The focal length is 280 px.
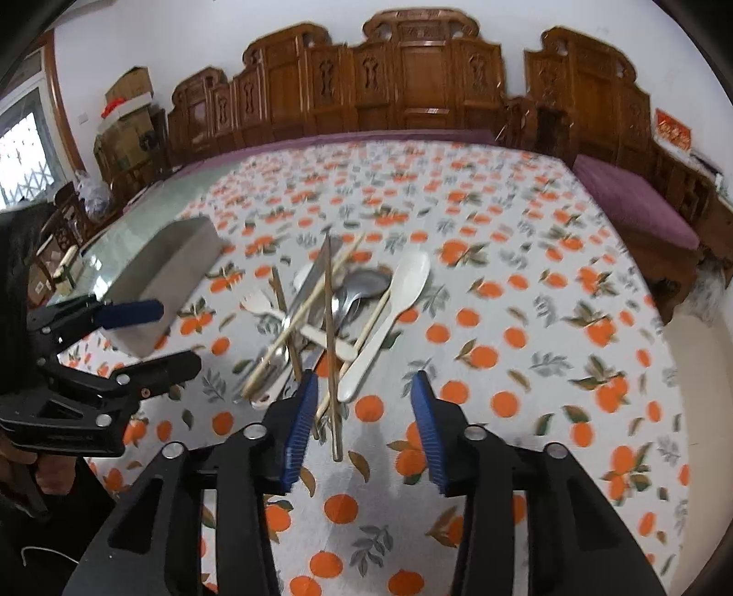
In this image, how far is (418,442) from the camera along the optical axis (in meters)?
0.171

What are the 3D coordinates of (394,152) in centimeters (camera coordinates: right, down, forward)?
(6.3, -34.0, 54.4)

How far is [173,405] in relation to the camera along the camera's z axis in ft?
0.681

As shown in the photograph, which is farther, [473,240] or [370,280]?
[473,240]

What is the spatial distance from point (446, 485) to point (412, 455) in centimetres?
11.8

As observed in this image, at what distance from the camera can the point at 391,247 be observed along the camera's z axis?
0.311m

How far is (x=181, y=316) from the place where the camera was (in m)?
0.286

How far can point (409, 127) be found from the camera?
3.483 feet

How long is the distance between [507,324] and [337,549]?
0.217 m

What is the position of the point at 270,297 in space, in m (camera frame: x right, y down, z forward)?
(-0.098, -0.012, 0.284)

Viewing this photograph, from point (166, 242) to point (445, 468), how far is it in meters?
0.480

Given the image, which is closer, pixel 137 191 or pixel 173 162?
pixel 137 191

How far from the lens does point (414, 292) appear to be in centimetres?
25.3

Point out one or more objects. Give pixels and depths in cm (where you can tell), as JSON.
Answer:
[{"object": "glass-topped table", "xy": [115, 234]}, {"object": "floor", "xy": [701, 376]}, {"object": "chopsticks", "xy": [331, 349], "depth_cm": 21.8}]

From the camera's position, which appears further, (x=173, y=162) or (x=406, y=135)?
(x=173, y=162)

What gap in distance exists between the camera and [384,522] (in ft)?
0.451

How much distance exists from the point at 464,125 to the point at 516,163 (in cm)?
72.0

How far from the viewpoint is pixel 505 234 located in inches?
12.05
